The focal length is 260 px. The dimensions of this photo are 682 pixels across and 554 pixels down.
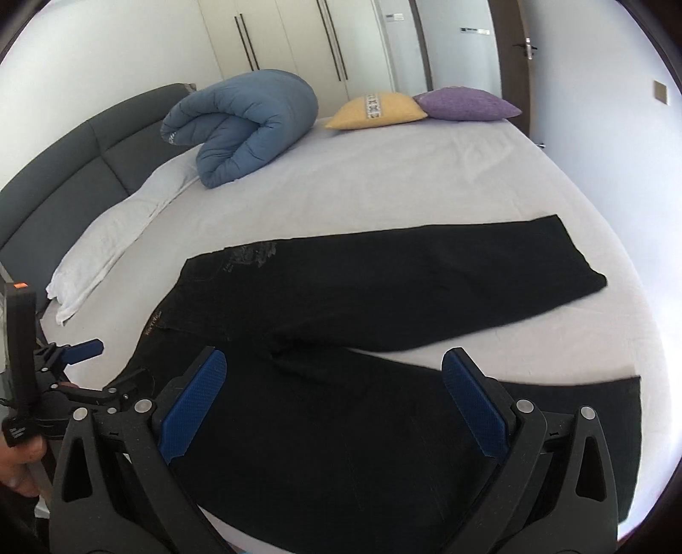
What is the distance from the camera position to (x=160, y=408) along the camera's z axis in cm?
6.6

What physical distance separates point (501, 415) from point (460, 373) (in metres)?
0.030

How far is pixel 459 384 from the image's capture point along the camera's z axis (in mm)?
95

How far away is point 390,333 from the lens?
10.25 inches

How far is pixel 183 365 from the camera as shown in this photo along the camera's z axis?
28.8 centimetres

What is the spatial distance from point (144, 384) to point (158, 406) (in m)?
0.304

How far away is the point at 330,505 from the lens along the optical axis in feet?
0.490

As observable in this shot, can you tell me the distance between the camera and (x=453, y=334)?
0.243 meters

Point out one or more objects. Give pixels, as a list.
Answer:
- bed (426,171)
- black pants (375,298)

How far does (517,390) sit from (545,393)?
32 millimetres

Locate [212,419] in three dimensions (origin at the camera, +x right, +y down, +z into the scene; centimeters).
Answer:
(-13.6, 14.8, 22.7)

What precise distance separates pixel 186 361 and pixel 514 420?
1.147 ft

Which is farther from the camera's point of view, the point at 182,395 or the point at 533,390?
the point at 533,390

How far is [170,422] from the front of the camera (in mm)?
63

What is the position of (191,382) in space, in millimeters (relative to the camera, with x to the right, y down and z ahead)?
(-57, 39, 83)

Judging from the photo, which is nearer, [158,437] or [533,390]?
[158,437]

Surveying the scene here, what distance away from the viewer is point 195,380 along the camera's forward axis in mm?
86
